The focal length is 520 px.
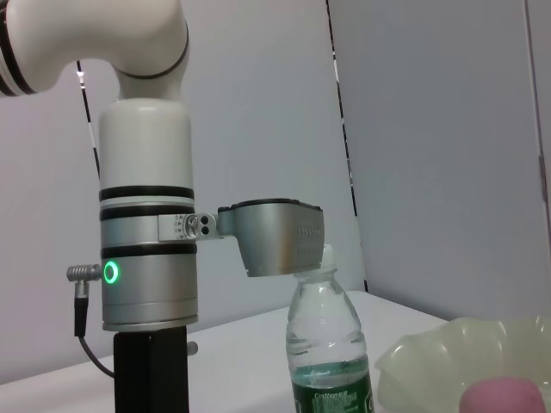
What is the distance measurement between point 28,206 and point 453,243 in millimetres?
577

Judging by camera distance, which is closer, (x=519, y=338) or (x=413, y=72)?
(x=519, y=338)

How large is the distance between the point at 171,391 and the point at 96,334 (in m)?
0.519

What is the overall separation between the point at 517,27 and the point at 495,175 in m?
0.159

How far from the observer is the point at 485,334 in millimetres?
521

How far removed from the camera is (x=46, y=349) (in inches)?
29.46

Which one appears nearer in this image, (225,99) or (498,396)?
(498,396)

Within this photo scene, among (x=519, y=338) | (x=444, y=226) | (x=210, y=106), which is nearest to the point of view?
(x=519, y=338)

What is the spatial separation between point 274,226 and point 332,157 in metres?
0.609

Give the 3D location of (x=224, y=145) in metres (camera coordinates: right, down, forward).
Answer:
(-0.090, -0.097, 0.821)

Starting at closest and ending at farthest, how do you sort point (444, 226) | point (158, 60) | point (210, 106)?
1. point (158, 60)
2. point (444, 226)
3. point (210, 106)

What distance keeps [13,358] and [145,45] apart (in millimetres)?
598

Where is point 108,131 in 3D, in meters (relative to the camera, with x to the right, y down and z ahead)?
(-0.103, -0.046, 0.313)

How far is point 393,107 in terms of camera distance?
0.746 m

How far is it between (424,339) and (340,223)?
0.406 meters

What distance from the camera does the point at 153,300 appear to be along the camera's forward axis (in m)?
0.297

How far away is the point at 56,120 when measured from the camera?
73.7 centimetres

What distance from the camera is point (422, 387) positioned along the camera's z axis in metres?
0.469

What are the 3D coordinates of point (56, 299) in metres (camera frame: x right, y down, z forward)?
(-0.321, 0.132, 0.750)

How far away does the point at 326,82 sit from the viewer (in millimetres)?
876

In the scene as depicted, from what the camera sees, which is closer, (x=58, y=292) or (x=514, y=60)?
(x=514, y=60)

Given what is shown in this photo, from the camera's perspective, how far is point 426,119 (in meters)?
0.683

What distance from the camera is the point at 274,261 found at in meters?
0.294
